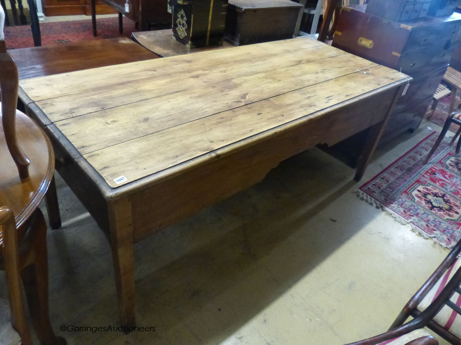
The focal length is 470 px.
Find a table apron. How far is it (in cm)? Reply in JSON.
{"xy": [247, 165], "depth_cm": 233.7}
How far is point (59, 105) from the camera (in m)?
2.238
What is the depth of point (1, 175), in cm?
175.4
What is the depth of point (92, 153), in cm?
197.4
